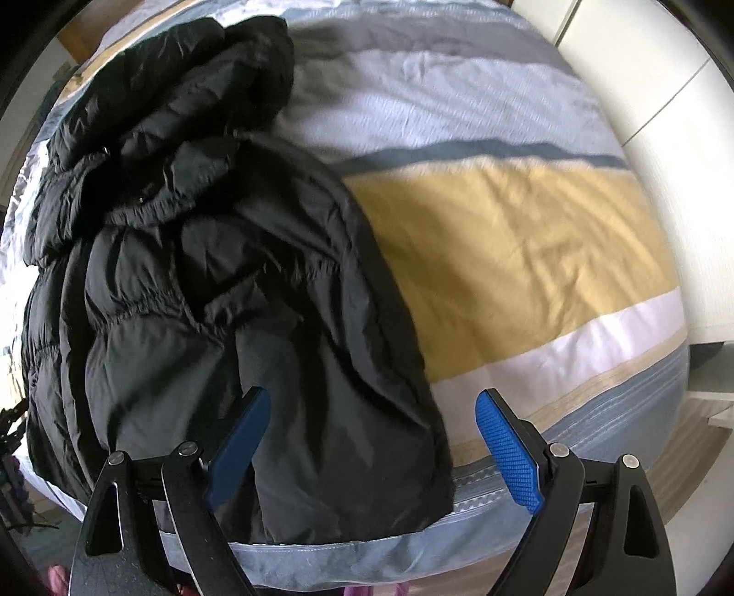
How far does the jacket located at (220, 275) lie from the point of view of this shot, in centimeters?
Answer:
16.8 centimeters
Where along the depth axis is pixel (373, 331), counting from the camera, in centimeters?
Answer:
14.6 centimeters
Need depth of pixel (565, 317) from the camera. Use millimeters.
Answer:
194 millimeters
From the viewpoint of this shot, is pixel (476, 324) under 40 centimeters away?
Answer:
yes
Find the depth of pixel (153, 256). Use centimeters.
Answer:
15.6 centimeters
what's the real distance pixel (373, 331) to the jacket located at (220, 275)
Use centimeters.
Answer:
10.9 centimeters
